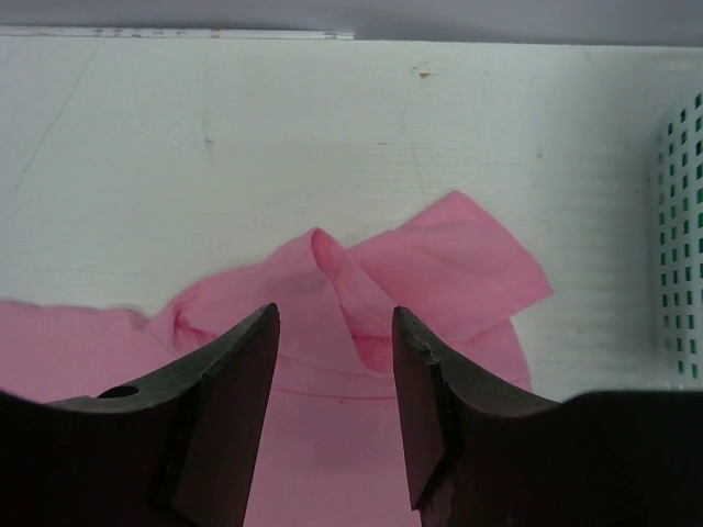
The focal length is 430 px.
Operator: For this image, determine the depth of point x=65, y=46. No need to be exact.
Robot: 265 millimeters.
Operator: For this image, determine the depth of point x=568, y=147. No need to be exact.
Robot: 245 millimeters.
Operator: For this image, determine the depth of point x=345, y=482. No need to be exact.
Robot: 229 millimeters.
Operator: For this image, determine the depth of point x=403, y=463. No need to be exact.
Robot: 229 millimeters.
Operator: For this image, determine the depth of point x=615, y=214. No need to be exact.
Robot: 240 millimeters.
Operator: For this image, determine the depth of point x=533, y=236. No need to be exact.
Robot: 240 millimeters.
